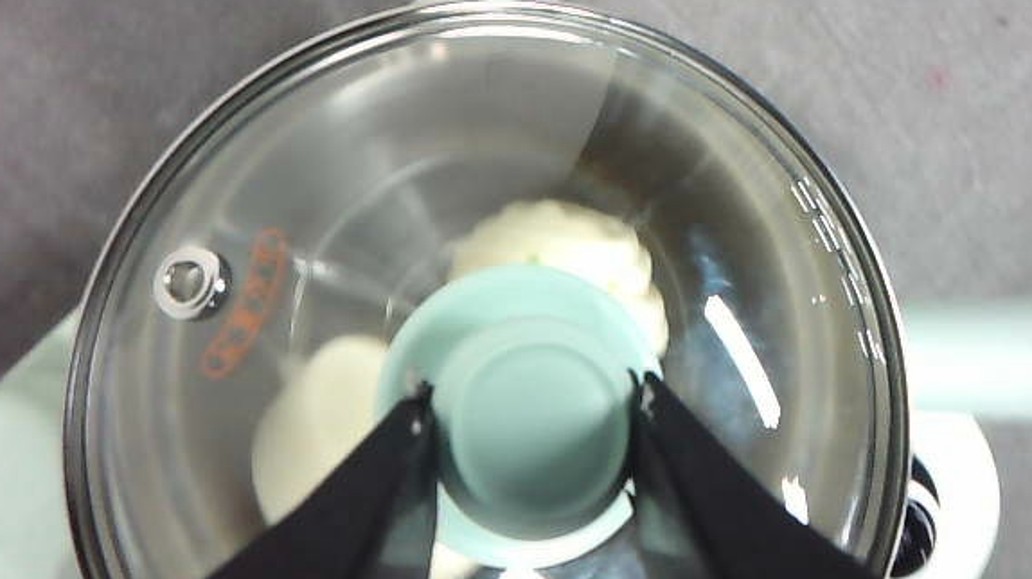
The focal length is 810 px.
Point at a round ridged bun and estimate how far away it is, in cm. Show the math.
Location: (567, 247)
Edge pixels: (476, 225), (661, 295)
Apparent size = sqrt((661 - 476)**2 + (295 - 225)**2) = 198 px
True size ~ 4.6 cm
Distance = focal length * true size / apparent size = 810 * 4.6 / 198 = 18.8 cm
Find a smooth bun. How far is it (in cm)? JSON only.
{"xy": [313, 416], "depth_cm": 18.1}
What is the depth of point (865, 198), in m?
0.33
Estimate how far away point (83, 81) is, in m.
0.31
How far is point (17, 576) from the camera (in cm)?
20.9
